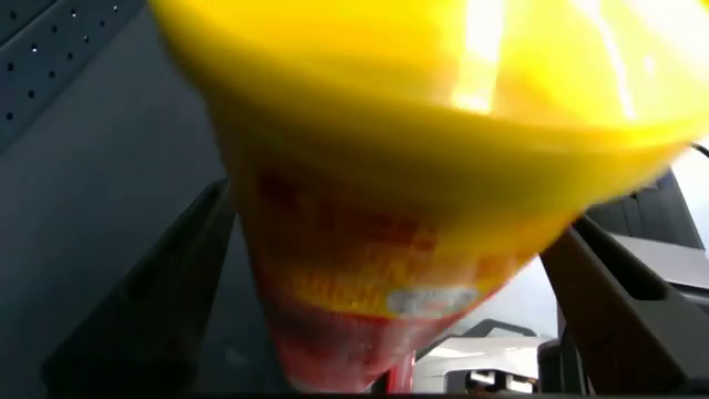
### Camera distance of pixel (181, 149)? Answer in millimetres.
291 mm

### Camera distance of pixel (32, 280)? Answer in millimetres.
223 mm

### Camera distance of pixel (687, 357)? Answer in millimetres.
69 mm

